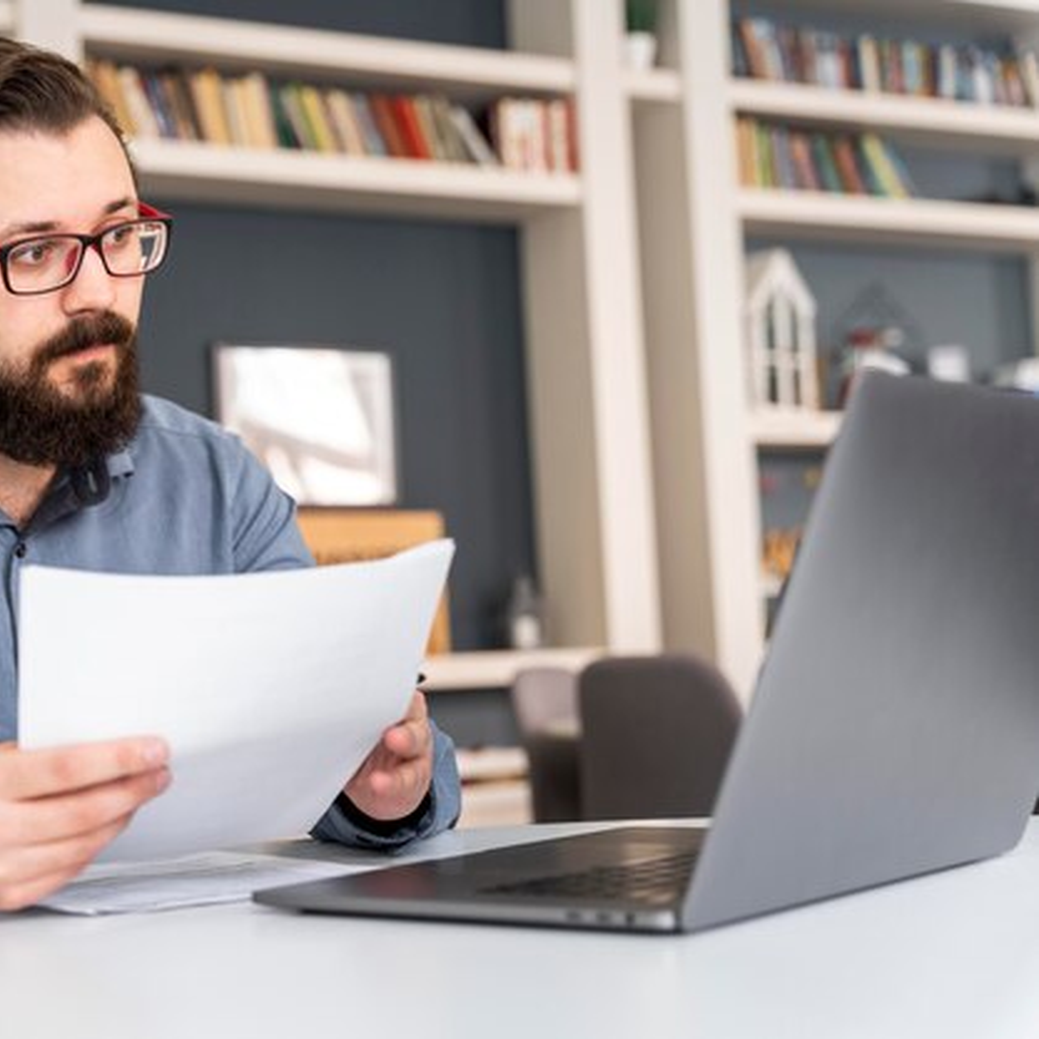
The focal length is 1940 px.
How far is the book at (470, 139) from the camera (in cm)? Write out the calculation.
Endpoints: (452, 105), (489, 166)
Real span: about 19.2 cm
Apparent span = sqrt((489 - 452)^2 + (166 - 105)^2) = 71 px
Distance = focal length * real span / apparent span = 1940 * 19.2 / 71 = 524.6 cm
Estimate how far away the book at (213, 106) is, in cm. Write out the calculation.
Endpoints: (202, 69), (217, 144)
Real span: about 19.2 cm
Apparent span = sqrt((217 - 202)^2 + (144 - 69)^2) = 76 px
Distance = focal length * real span / apparent span = 1940 * 19.2 / 76 = 490.1 cm
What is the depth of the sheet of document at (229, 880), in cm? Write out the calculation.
Endpoints: (41, 902), (378, 859)
Real span: about 22.8 cm
Apparent span = sqrt((378 - 41)^2 + (902 - 859)^2) = 340 px
Distance = focal length * real span / apparent span = 1940 * 22.8 / 340 = 130.1 cm
